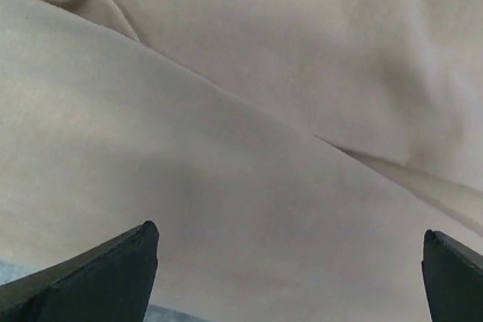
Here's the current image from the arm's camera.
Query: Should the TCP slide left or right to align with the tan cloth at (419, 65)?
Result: right
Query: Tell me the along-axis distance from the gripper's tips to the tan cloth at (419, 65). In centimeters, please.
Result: 9 centimeters
